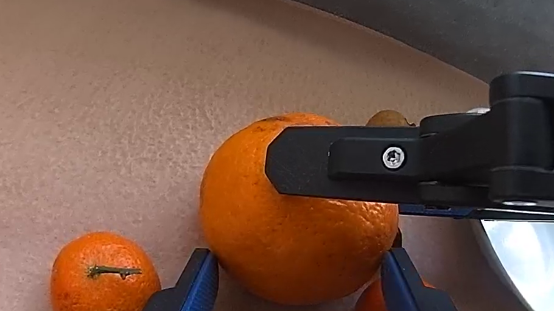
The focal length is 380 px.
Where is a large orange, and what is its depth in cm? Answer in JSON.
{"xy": [295, 251], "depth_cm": 10.4}
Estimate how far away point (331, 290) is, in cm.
11.1
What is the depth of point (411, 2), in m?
0.235
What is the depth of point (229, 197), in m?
0.110
